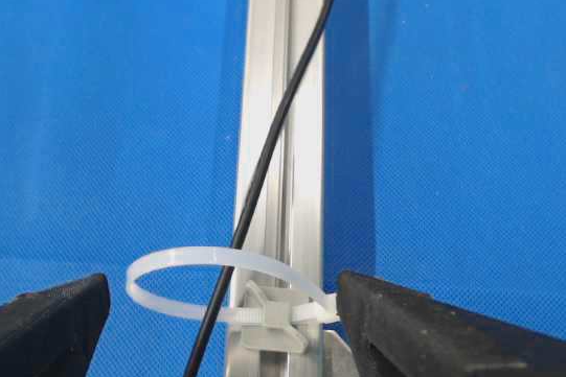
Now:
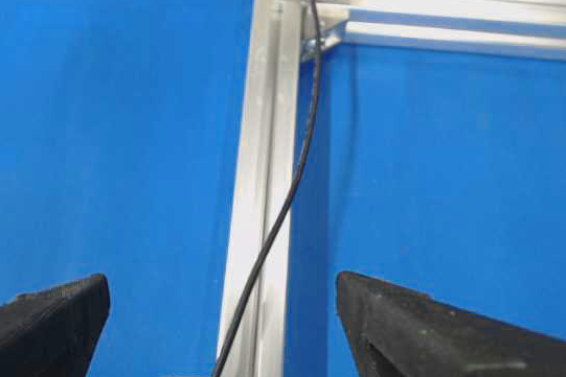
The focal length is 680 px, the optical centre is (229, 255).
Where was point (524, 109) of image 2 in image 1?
out of view
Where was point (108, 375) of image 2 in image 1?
[96, 258]
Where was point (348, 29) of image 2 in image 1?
out of view
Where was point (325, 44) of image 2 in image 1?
out of view
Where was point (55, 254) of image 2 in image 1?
[22, 110]
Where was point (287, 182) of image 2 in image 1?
[317, 4]
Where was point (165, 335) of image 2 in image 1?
[167, 207]
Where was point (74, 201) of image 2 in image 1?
[43, 43]
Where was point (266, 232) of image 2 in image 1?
[292, 68]
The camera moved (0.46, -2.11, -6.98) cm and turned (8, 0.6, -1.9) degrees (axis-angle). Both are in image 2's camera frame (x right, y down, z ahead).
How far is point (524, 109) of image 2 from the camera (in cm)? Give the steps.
Match in image 1: out of view, so can't triangulate
Depth ≈ 39.7 cm
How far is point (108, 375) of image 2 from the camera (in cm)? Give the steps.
Match in image 1: (96, 258)
Lens distortion: small
With the camera's turn undone = (96, 258) rotated by (-8, -0.6, 1.9) degrees = (86, 349)
Disparity in y = 349 - 375 = -26 px
Pixels from centre = 349 - 255 = 94 px
Depth = (focal length · move down - pixels from centre · move ahead) / disparity = (680 · (-2.11) - 94 · (-6.98)) / (-26) = (-1434.8 - (-656.12)) / (-26) = -778.68 / (-26) = 29.9 cm
